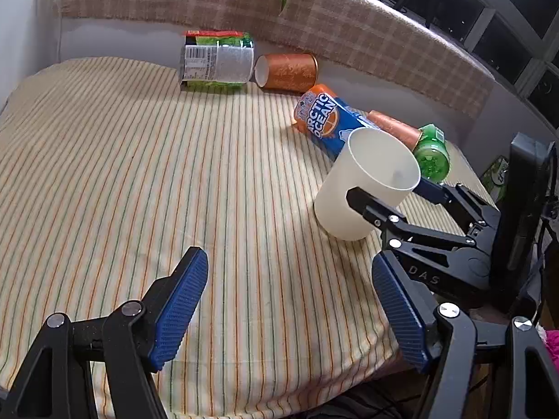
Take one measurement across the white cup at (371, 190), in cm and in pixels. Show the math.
Physical size ≈ 6.7 cm
Edge pixels: (331, 168), (397, 205)
Size in pixels = √((397 - 331)² + (205 - 168)²) = 76 px
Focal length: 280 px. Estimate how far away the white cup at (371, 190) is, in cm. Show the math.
Depth = focal length × physical size / size in pixels = 280 × 6.7 / 76 = 24.7 cm
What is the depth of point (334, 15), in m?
0.391
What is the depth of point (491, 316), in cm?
12.9
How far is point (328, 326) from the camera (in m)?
0.206
